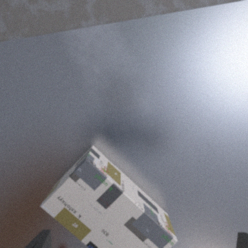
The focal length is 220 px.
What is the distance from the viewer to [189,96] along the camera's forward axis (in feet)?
0.620

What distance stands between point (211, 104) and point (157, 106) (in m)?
0.046

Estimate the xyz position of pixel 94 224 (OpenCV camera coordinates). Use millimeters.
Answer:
(-22, 74, 163)

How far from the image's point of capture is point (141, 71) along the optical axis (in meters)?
0.185

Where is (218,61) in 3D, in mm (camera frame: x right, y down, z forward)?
(78, -52, 185)

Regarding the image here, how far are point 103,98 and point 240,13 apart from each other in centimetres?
12.9

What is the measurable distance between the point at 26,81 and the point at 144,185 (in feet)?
0.443

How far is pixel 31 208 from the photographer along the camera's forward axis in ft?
0.663

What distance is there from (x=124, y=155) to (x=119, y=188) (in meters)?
0.041

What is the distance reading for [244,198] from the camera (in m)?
0.203

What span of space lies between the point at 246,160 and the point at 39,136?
182 mm

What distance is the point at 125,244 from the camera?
0.166 meters

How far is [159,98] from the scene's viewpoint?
189 mm

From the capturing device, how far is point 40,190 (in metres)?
0.200

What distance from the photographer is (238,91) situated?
18.9cm

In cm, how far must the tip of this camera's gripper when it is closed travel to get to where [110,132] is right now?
10.3

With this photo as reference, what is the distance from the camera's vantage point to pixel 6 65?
183mm

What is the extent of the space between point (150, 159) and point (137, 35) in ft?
0.346

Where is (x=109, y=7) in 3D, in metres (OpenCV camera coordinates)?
(-0.012, -0.093, 0.179)
